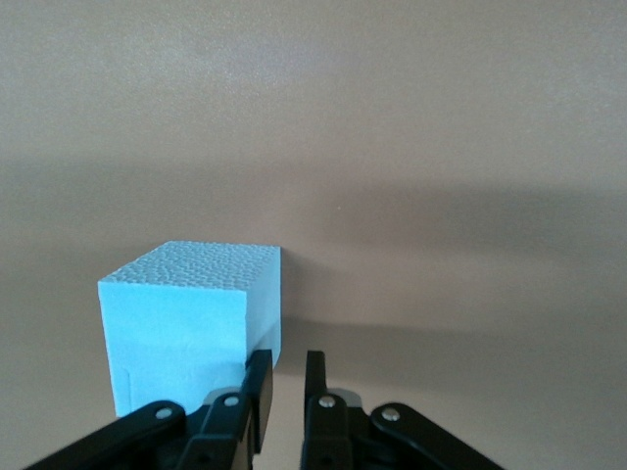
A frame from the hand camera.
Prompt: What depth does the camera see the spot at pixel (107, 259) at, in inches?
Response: 7.9 in

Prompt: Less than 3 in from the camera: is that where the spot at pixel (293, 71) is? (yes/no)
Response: no

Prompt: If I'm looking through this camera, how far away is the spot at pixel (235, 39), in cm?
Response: 16.7 cm

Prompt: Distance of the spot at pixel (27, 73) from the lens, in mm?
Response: 180 mm

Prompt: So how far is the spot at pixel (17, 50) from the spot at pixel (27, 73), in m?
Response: 0.011 m

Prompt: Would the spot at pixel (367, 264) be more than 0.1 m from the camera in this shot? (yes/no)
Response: yes

